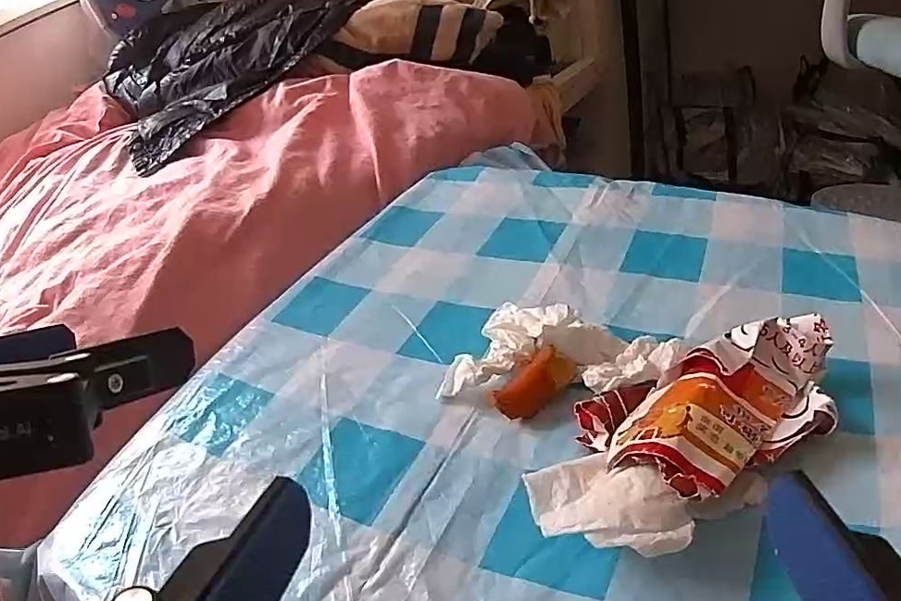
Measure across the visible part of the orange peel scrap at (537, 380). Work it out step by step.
True span ≈ 4.4 cm
Edge pixels: (502, 414), (565, 354)
Apparent span = √((565 − 502)² + (414 − 354)²) = 87 px
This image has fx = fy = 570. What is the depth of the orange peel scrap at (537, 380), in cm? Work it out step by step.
Depth = focal length × true span / apparent span = 570 × 4.4 / 87 = 28.8 cm
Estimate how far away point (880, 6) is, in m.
1.12
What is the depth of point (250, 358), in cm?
34.1
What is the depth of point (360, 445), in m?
0.28
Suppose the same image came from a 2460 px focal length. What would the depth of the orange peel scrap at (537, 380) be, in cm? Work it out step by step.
Depth = focal length × true span / apparent span = 2460 × 4.4 / 87 = 124.4 cm
